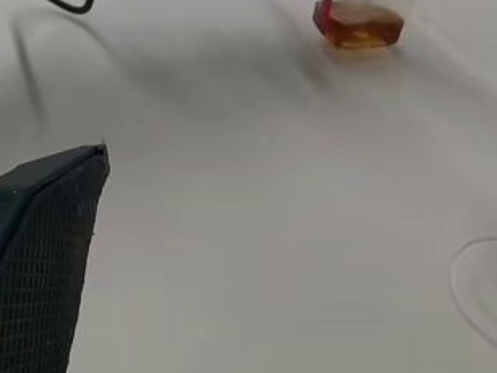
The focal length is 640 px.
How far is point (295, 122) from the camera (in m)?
0.366
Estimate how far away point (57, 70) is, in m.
0.377
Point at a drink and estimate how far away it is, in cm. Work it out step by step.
Pixel: (352, 25)
Opposite edges: (316, 25), (402, 25)
Span in pixels = 402 − 316 = 86 px
True span ≈ 6.1 cm
Depth = focal length × true span ÷ span in pixels = 640 × 6.1 ÷ 86 = 45.4 cm
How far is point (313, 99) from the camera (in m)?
0.386
